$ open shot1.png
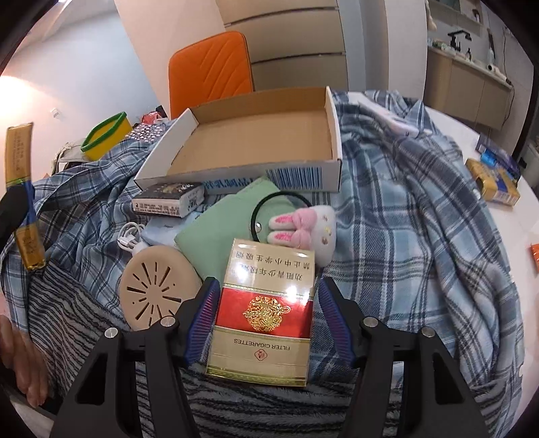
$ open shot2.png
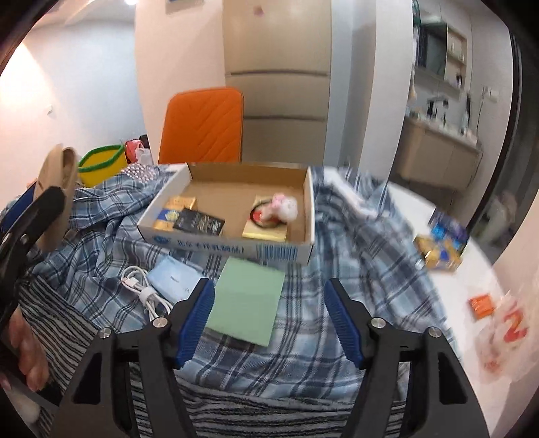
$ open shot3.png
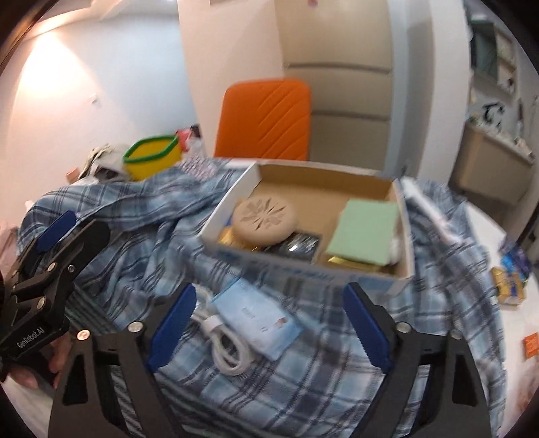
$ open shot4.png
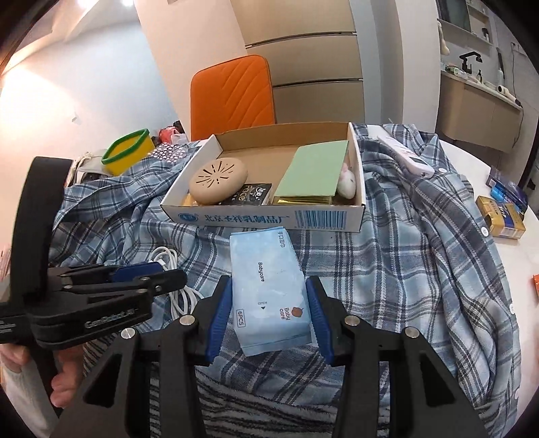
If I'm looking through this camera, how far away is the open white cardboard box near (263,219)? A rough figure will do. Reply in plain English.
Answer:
About 21 cm from the camera.
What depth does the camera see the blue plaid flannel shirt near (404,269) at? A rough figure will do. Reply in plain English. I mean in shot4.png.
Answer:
Close to 16 cm.
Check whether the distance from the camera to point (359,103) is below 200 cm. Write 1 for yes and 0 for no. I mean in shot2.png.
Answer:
1
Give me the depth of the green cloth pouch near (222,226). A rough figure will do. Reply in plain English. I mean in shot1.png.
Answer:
I'd say 16 cm.
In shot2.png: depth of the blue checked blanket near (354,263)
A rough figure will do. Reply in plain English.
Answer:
Roughly 25 cm.
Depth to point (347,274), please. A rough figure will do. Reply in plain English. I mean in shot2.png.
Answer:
I'd estimate 24 cm.
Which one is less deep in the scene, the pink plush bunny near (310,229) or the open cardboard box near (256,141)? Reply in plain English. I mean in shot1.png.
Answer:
The pink plush bunny is closer.
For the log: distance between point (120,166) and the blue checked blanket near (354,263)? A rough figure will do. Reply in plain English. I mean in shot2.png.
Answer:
~53 cm
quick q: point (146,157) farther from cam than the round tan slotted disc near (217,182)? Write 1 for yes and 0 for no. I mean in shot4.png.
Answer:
1
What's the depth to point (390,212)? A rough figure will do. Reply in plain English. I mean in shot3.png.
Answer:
Roughly 22 cm.
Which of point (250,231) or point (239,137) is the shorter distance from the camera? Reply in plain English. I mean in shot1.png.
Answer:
Point (250,231), by the look of it.
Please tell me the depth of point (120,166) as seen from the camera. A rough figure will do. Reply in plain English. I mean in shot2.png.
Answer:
Somewhere near 39 cm.
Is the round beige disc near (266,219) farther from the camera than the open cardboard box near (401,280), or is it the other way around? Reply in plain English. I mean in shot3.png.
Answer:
The more distant is the round beige disc.
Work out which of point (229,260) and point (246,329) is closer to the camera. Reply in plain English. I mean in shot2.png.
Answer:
Point (246,329).
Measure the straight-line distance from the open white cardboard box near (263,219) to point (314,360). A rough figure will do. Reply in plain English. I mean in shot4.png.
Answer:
The distance is about 14 cm.
